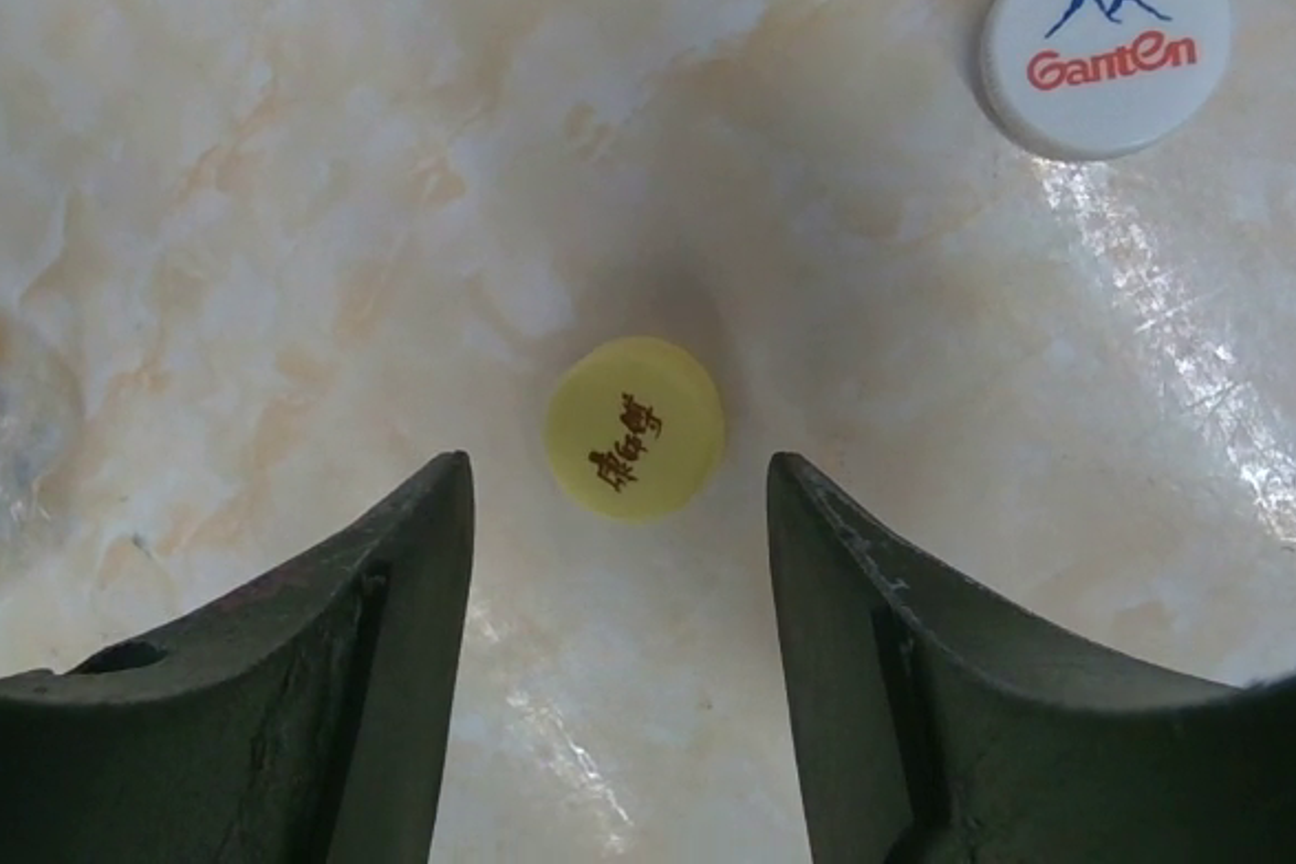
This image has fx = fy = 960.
- With x set to the white cap at x=1109, y=14's center column, would img[:, x:] contain the yellow cap at x=635, y=406's center?
- no
- If the arm must grab whichever item is horizontally nearer the right edge of the image, which does it take, the yellow cap at x=635, y=406 or the white cap at x=1109, y=14?
- the white cap
